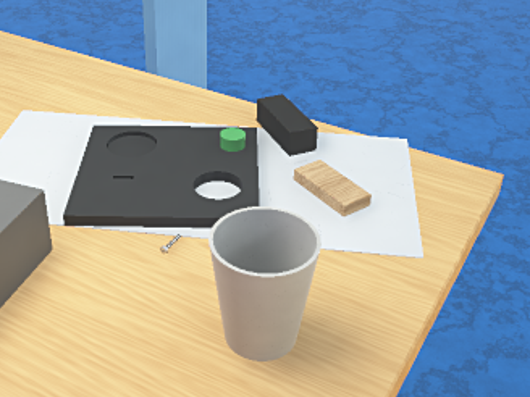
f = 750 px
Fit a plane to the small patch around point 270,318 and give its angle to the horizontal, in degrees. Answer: about 82 degrees
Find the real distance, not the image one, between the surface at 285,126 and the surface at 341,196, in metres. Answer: about 0.120 m
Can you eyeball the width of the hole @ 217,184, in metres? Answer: about 0.050 m
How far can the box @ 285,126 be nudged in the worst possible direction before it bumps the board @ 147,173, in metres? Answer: about 0.015 m
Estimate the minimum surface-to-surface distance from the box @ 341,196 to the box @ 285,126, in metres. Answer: about 0.036 m
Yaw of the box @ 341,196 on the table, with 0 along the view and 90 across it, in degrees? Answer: about 38 degrees
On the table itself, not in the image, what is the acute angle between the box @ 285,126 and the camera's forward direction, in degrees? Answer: about 27 degrees
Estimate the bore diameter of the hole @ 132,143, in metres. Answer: about 0.055 m
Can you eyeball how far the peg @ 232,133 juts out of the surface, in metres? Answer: about 0.014 m
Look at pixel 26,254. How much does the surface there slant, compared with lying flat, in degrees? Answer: about 90 degrees
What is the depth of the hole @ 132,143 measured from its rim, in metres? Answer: about 0.005 m
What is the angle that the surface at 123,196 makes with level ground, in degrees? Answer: about 0 degrees
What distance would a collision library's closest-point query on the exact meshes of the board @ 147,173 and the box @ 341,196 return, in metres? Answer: about 0.037 m
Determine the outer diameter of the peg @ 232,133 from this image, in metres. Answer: about 0.027 m
